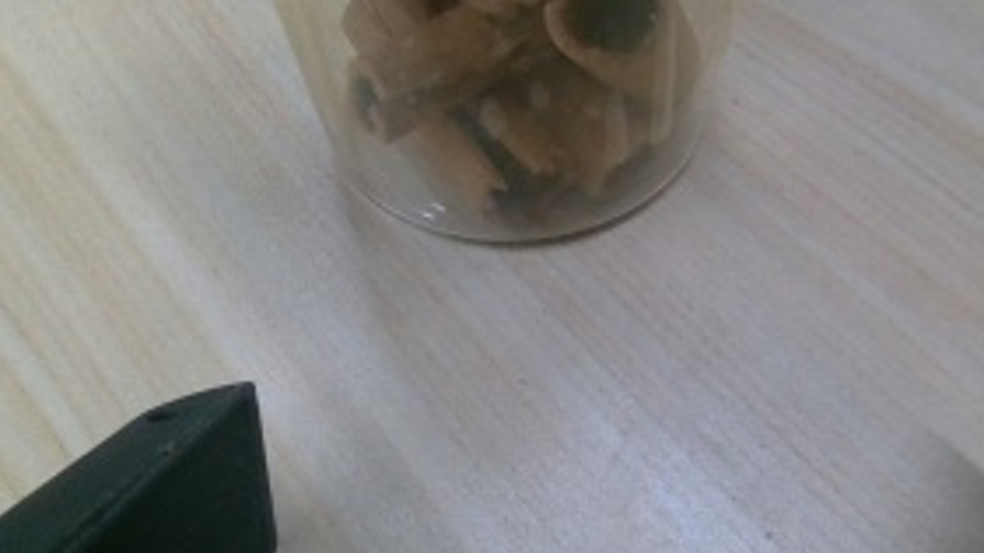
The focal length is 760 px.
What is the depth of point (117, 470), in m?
0.06
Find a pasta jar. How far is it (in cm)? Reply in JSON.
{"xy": [506, 61], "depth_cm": 9.4}
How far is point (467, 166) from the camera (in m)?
0.11
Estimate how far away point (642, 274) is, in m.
0.12
